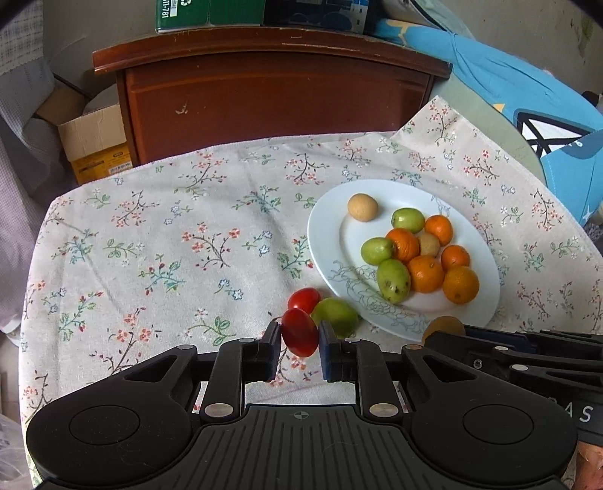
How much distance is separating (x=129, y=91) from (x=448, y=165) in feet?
1.501

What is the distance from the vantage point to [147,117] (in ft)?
0.858

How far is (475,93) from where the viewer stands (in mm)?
315

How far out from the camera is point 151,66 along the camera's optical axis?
21.6cm

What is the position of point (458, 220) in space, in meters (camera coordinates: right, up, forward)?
(0.187, 0.048, 0.297)

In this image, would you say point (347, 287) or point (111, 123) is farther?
point (111, 123)

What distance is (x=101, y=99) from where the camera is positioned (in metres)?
0.413

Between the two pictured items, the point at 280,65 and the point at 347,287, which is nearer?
the point at 347,287

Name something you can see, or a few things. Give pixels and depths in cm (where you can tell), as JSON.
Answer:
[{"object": "plate", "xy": [324, 241], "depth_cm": 24.7}, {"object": "brown wooden cabinet", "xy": [271, 98], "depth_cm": 31.1}, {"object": "cardboard box", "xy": [94, 143], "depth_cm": 33.9}, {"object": "green fruit", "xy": [335, 317]}, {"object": "floral tablecloth", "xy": [170, 245], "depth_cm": 23.9}, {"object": "red cherry tomato", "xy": [300, 337], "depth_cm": 14.5}]

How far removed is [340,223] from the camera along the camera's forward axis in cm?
27.2

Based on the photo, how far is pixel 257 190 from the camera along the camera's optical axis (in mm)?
303

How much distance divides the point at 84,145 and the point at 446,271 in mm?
542

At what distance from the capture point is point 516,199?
30.1cm

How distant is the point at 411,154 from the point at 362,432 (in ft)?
1.420

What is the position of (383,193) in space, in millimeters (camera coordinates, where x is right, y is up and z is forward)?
(94, 78, 312)

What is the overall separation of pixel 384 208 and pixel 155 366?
27.8 cm

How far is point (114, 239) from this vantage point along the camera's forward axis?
234mm

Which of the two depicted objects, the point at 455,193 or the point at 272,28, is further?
the point at 455,193
